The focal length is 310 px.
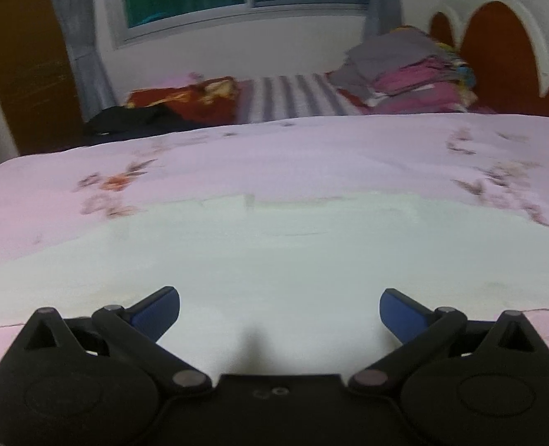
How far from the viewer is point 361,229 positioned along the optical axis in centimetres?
31.8

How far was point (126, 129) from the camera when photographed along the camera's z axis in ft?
3.372

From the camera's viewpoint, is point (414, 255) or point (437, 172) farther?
point (437, 172)

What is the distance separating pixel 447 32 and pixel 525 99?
724mm

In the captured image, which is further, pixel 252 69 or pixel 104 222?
pixel 252 69

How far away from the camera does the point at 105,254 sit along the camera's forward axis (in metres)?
0.319

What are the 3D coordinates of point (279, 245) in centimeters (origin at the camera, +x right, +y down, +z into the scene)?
(0.5, 2.3, 31.2)

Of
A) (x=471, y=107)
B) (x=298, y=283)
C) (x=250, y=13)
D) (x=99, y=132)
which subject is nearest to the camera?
(x=298, y=283)

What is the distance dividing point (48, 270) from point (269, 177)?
1.031 ft

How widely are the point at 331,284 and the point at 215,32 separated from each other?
1822mm

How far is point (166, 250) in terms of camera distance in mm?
318

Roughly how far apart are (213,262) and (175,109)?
1.076m

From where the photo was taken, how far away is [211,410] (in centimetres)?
5.1

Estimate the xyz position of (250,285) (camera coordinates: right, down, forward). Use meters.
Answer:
(-0.022, 0.057, 0.277)

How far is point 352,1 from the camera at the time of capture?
149.6cm

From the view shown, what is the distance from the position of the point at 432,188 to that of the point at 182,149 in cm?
38.7

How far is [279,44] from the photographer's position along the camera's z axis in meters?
1.650

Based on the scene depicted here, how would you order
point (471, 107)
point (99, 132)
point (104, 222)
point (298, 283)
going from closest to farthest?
1. point (298, 283)
2. point (104, 222)
3. point (99, 132)
4. point (471, 107)

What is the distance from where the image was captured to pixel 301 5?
1519 millimetres

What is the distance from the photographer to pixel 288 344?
0.228 m

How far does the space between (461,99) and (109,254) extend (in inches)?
57.20

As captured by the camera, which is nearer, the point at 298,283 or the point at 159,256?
the point at 298,283

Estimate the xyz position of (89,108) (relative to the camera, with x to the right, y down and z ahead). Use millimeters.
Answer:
(-1166, -712, 1593)
